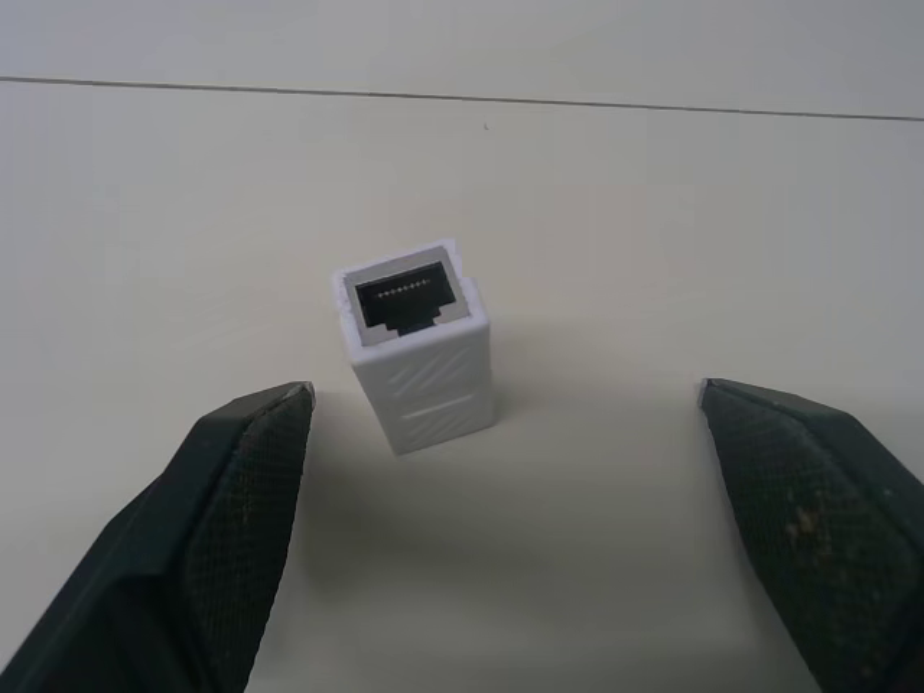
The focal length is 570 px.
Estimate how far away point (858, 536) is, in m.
0.061
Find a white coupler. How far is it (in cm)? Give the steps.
Pixel: (416, 348)
Edge pixels: (353, 369), (488, 327)
Apparent size = sqrt((488 - 353)^2 + (369 - 327)^2) = 141 px
Real size ≈ 2.0 cm
Depth = focal length * real size / apparent size = 570 * 2.0 / 141 = 8.1 cm
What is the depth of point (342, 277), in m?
0.085
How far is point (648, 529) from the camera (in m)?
0.095
